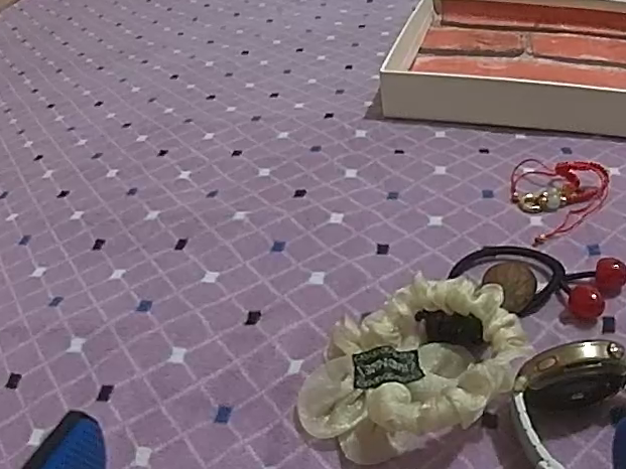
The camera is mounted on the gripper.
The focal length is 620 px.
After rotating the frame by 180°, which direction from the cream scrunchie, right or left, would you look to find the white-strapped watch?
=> left
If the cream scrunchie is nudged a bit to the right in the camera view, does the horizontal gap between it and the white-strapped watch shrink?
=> yes
